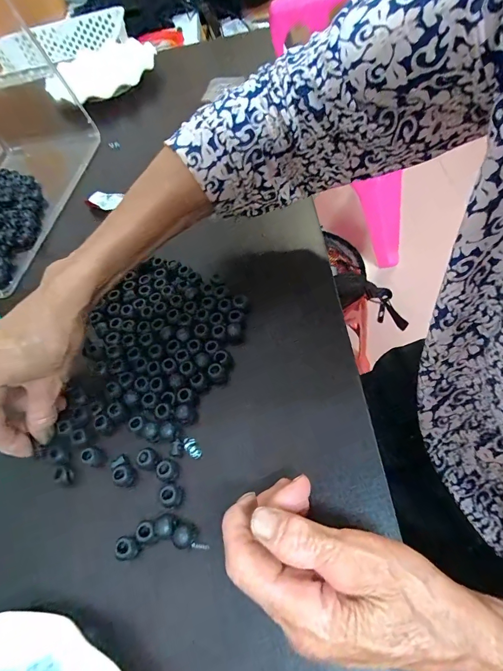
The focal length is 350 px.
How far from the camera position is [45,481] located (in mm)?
285

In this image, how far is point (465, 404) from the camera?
1.090 ft

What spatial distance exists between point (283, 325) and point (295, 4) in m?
1.191

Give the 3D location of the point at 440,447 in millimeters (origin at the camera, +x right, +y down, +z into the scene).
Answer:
(186, 110, 349)

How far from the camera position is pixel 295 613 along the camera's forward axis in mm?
164

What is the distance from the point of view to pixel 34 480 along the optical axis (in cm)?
28.6

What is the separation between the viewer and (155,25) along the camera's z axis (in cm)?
100.7

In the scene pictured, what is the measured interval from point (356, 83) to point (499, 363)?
0.734ft

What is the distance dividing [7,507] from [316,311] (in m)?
0.299

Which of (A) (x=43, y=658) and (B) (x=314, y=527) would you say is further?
(A) (x=43, y=658)

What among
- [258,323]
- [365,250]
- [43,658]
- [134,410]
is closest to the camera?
[43,658]

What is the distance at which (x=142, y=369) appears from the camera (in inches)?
12.01

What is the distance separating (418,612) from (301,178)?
0.320 m

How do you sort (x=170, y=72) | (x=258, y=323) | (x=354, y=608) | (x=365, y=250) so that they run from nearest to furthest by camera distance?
(x=354, y=608) < (x=258, y=323) < (x=170, y=72) < (x=365, y=250)

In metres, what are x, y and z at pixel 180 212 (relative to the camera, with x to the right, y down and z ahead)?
(-0.056, -0.097, 0.281)

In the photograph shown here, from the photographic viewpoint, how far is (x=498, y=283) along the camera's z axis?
262 mm

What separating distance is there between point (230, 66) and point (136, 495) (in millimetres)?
762

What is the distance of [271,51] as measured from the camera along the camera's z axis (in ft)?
2.393

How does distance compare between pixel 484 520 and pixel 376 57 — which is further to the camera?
pixel 484 520

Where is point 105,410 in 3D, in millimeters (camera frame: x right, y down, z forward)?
(-120, 62, 291)

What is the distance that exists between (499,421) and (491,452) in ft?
0.193

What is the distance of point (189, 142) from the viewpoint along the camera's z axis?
262mm

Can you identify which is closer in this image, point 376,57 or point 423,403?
point 376,57
